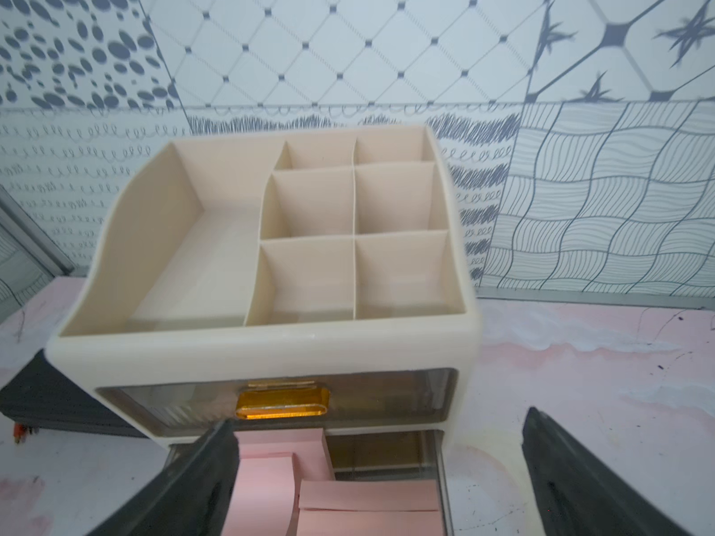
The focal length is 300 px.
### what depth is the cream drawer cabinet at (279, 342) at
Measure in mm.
137 millimeters.

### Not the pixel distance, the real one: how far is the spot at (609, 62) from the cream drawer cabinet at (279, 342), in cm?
39.7 centimeters.

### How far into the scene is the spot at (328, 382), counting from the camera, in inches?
6.3 inches.

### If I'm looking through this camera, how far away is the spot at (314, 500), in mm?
168 millimeters.

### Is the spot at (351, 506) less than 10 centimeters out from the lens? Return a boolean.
False

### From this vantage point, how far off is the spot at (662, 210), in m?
0.370 meters.

